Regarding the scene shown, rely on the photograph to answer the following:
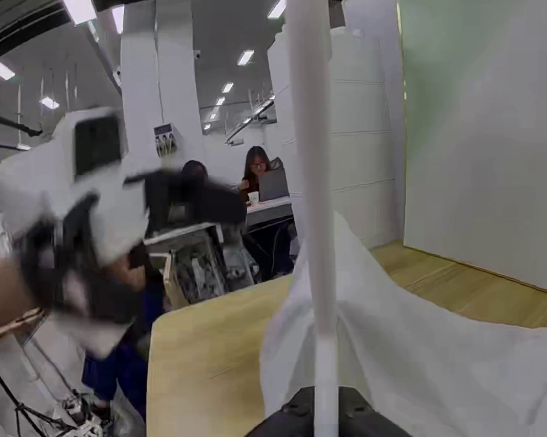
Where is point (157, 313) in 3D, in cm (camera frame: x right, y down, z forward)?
(-53.4, 39.3, 113.6)

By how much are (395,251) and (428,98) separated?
0.441 meters

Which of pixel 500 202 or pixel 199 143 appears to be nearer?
pixel 500 202

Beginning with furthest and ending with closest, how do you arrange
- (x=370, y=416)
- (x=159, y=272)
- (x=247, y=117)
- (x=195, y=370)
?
(x=247, y=117)
(x=159, y=272)
(x=195, y=370)
(x=370, y=416)

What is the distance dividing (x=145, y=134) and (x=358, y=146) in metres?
3.443

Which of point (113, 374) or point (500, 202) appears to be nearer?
point (500, 202)

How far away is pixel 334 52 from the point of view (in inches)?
27.14

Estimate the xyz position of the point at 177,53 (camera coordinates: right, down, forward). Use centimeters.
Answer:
(-143.4, -234.4, 344.7)

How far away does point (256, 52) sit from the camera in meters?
4.218

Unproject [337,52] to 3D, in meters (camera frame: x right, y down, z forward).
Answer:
(0.154, -0.477, 0.691)

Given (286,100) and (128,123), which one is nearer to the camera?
(286,100)

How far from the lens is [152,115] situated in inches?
134.84

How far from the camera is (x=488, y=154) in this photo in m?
0.475

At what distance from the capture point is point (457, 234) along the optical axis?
57.1 centimetres

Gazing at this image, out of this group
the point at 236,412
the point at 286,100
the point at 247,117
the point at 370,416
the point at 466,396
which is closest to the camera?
the point at 370,416

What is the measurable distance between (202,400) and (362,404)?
1.103ft

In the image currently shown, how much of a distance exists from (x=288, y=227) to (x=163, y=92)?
2.743 m

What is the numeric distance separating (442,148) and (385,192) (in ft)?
0.765

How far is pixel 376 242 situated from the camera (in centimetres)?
80.0

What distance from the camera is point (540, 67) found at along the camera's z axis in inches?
12.60

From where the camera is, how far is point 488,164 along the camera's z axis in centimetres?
47.6

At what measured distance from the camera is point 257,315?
21.14 inches

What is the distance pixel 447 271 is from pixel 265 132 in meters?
4.232
